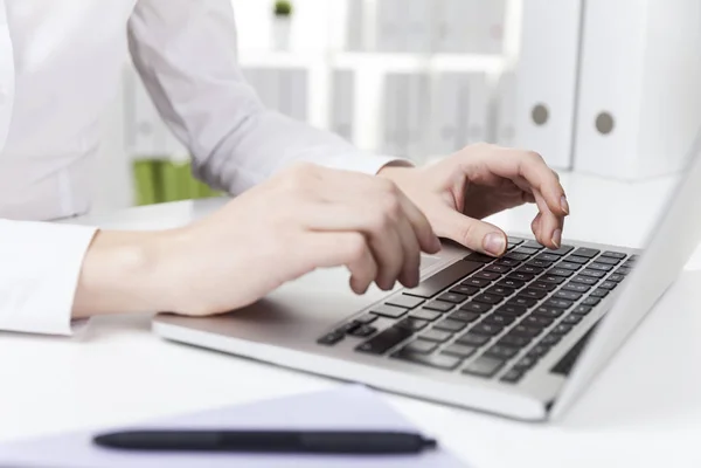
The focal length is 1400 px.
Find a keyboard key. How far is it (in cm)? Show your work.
Location: (444, 279)
Edge pixels: (411, 295), (478, 262)
Apparent size = √((478 − 411)² + (295 − 262)²) = 75 px
True size ≈ 4.5 cm
Distance from the camera = focal length × true size ÷ apparent size = 1400 × 4.5 ÷ 75 = 84.0 cm
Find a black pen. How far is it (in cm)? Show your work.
Location: (271, 441)
Edge pixels: (94, 439), (435, 444)
Apparent size = √((435 − 94)² + (444 − 439)²) = 341 px
True size ≈ 15.2 cm
Distance from the camera = focal length × true size ÷ apparent size = 1400 × 15.2 ÷ 341 = 62.4 cm
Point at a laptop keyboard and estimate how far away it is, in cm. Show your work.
Location: (491, 310)
Edge pixels: (320, 343), (633, 263)
Apparent size = √((633 − 320)² + (343 − 263)²) = 323 px
True size ≈ 18.1 cm
Distance from the camera = focal length × true size ÷ apparent size = 1400 × 18.1 ÷ 323 = 78.5 cm
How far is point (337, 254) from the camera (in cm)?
75.2
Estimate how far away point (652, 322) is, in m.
0.842
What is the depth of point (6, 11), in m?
1.033
